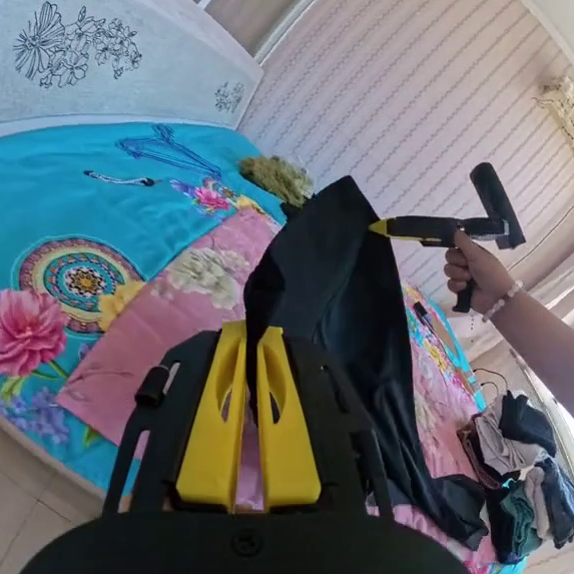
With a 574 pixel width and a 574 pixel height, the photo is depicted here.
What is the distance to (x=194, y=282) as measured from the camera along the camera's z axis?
1.747 feet

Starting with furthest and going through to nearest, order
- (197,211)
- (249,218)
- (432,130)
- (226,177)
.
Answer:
(432,130)
(226,177)
(249,218)
(197,211)

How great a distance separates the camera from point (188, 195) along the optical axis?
805 millimetres

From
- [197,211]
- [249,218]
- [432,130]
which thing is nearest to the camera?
[197,211]

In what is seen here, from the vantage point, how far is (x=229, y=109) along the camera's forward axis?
64.60 inches

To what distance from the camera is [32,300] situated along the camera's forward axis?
0.289 meters

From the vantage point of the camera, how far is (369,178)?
2.105 meters

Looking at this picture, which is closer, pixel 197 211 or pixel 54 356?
pixel 54 356

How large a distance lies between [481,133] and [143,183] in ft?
7.810

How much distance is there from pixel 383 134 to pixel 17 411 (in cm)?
239.8

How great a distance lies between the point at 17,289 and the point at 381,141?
228.0 cm

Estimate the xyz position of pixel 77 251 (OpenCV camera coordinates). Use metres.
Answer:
(-0.350, -0.070, 0.395)

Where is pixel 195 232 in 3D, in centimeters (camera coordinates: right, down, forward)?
(-22.8, -14.1, 68.9)

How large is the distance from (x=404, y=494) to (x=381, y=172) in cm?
212.0

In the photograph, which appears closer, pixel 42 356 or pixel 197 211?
pixel 42 356

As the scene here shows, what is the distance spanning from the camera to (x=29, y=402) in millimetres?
236

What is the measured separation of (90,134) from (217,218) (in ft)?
1.568

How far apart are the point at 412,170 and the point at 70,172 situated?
219.7cm

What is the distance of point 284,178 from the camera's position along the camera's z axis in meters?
1.464

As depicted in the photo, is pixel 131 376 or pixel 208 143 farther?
pixel 208 143

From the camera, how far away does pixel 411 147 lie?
1936 mm

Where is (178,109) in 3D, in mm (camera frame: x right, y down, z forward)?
(-470, -830, 1106)

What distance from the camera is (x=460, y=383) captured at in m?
1.435
